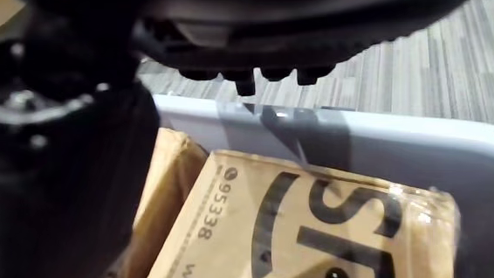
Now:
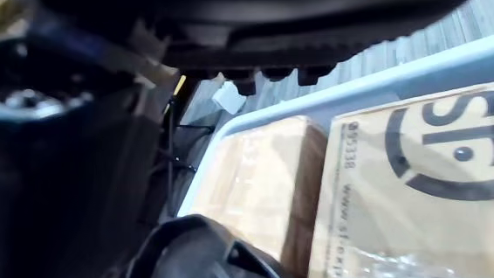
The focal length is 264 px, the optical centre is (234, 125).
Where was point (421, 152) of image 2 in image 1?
[290, 254]
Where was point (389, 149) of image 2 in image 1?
[257, 231]
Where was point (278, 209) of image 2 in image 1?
hidden
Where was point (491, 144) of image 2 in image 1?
out of view
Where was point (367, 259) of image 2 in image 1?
out of view
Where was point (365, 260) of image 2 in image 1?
out of view
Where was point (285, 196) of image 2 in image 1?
hidden
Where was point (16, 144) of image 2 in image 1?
on the gripper
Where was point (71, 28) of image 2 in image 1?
on the gripper
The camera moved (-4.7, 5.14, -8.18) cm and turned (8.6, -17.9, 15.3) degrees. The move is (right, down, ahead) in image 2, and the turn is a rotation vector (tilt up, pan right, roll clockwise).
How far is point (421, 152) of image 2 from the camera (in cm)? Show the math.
Same point in image 1: (290, 254)
Lens distortion: small
Without the rotation = (290, 254) rotated by (-8.6, 17.9, -15.3) degrees = (445, 296)
Parallax in y = 296 − 152 = 144 px
Pixels from centre = 296 − 125 = 171 px
Depth = (focal length × move down − pixels from centre × move ahead) / parallax = (264 × 5.14 − 171 × (-8.18)) / 144 = (1356.96 − (-1398.78)) / 144 = 2755.74 / 144 = 19.1 cm
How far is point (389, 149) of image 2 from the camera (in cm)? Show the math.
Same point in image 1: (257, 231)
Lens distortion: small
Without the rotation = (257, 231) rotated by (-8.6, 17.9, -15.3) degrees = (390, 270)
Parallax in y = 270 − 149 = 121 px
Pixels from centre = 270 − 125 = 145 px
Depth = (focal length × move down − pixels from centre × move ahead) / parallax = (264 × 5.14 − 145 × (-8.18)) / 121 = (1356.96 − (-1186.1)) / 121 = 2543.06 / 121 = 21.0 cm
